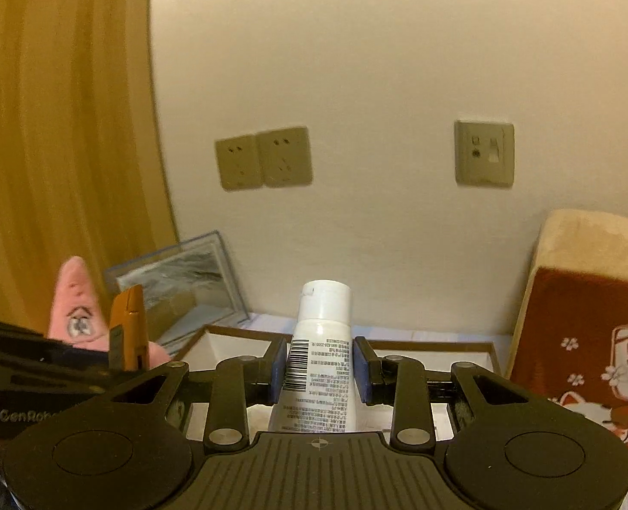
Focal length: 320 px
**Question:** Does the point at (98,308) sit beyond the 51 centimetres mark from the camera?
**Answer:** no

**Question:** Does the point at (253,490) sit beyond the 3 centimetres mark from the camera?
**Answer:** yes

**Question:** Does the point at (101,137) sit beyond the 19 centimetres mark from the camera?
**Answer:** yes

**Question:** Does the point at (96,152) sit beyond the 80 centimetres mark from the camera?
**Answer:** no

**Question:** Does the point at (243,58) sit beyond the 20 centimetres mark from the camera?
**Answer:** yes

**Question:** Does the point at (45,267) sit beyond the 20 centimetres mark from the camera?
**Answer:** yes

